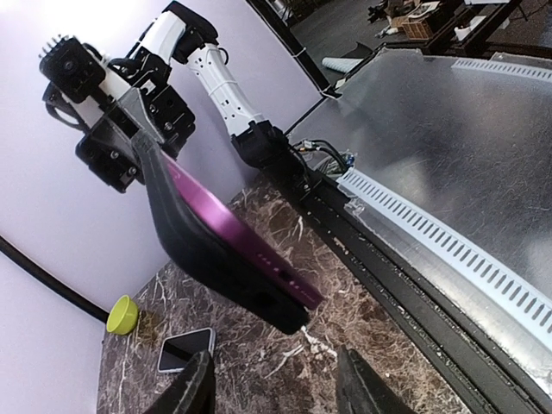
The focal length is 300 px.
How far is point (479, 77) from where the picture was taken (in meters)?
0.425

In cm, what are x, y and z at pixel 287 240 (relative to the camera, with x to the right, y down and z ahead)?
(3.3, 5.7, 51.5)

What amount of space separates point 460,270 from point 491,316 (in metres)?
0.066

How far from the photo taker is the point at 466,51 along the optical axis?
476 mm

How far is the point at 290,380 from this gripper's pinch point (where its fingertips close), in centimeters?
28.5

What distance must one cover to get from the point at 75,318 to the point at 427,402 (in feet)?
3.169

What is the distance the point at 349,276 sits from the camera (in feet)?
1.240

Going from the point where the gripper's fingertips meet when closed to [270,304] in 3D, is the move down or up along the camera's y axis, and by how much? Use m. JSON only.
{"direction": "up", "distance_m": 0.025}

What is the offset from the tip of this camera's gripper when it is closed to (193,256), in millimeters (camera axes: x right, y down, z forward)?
(-21, -42, -20)

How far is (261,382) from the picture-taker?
0.349 m

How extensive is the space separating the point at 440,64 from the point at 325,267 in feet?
1.708

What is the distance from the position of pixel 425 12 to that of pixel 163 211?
328.3cm

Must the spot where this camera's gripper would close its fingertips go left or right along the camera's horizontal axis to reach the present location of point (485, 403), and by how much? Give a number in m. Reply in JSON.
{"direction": "right", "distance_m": 0.190}

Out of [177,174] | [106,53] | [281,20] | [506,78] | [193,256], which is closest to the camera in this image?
[193,256]

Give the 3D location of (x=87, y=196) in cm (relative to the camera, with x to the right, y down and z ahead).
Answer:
(-50.3, -3.2, 71.6)

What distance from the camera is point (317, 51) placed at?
147.27 inches

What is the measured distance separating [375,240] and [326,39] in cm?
439.3

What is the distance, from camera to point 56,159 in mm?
646

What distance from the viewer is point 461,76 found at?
0.460 metres

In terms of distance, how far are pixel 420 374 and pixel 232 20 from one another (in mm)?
801

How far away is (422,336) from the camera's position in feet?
0.862

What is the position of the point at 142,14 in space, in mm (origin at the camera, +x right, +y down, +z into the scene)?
(-306, -469, 568)

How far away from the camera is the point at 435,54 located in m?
0.568

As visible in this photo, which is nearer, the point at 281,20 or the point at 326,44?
the point at 281,20

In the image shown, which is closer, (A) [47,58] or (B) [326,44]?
(A) [47,58]

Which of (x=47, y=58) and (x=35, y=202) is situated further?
(x=35, y=202)

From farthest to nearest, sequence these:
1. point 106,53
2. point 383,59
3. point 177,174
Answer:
point 383,59
point 106,53
point 177,174
